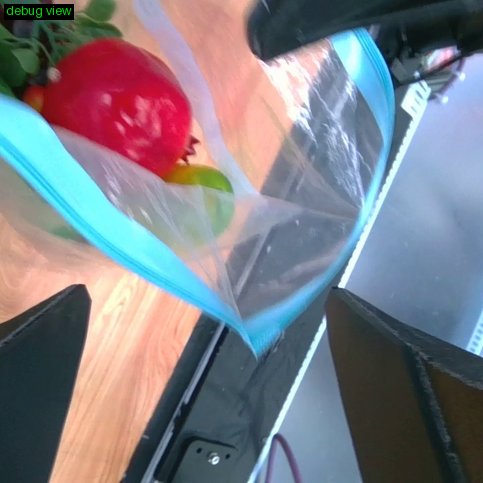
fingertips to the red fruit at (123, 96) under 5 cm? No.
